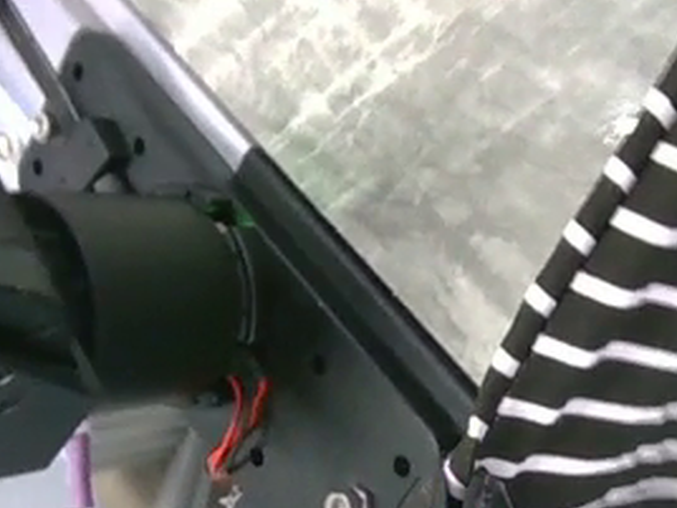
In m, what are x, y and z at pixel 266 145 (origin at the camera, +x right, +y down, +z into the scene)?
(-0.021, -0.033, 0.319)

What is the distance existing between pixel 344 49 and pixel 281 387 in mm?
100

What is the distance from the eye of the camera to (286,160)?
0.313m

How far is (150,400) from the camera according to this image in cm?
29.4

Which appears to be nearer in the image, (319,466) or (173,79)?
(319,466)

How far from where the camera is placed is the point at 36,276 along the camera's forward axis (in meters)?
0.227

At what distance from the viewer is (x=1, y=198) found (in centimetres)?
24.2

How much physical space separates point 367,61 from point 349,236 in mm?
49

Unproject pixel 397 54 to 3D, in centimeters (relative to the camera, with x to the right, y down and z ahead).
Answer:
(1.7, -5.4, 28.4)

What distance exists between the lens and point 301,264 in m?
0.301

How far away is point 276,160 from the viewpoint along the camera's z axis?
0.317 metres

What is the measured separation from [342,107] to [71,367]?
0.107 m

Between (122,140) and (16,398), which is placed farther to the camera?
(122,140)

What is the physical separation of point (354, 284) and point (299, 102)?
5.8cm

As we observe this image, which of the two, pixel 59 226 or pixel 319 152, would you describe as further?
pixel 319 152

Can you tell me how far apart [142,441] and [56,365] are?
0.396 ft

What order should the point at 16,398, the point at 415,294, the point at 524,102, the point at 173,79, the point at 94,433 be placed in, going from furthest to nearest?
the point at 94,433 > the point at 173,79 > the point at 415,294 > the point at 524,102 > the point at 16,398

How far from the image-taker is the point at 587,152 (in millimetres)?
244

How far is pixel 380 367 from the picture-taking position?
0.277 m

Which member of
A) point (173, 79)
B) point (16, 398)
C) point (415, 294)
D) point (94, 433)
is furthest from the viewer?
point (94, 433)

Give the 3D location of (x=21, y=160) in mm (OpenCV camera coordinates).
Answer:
(-111, -32, 380)

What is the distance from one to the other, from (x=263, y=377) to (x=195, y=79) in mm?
101

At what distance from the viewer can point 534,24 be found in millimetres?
254
